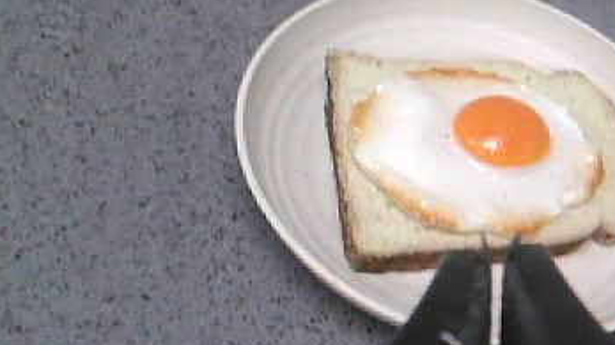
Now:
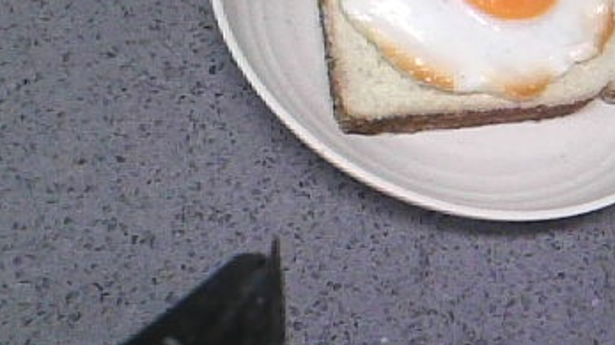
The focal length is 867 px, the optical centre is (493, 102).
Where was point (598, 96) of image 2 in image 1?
[591, 237]
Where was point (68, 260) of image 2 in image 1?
out of view
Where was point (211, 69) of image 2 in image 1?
[233, 217]
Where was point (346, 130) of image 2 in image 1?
[356, 268]
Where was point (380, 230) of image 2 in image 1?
out of view
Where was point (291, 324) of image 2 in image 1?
out of view
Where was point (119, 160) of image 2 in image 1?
[145, 298]
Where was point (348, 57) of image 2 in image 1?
[359, 202]
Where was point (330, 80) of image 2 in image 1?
[342, 223]
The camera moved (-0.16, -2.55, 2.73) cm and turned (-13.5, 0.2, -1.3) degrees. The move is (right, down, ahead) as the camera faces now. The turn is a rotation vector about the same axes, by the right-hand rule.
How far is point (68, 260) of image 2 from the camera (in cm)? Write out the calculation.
Match in image 1: out of view, so can't triangulate
Estimated depth ≈ 25.7 cm
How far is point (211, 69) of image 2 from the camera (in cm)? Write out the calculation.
Match in image 1: (233, 217)
Lens distortion: small
With the camera's turn undone = (233, 217) rotated by (13.5, -0.2, 1.3) degrees = (230, 6)
Parallax in y = 6 − 69 = -63 px
Pixels from centre = 6 − 102 = -96 px
Depth = (focal length × move down − pixels from centre × move ahead) / parallax = (867 × (-2.55) − (-96) × 2.73) / (-63) = (-2210.85 − (-262.08)) / (-63) = -1948.77 / (-63) = 30.9 cm
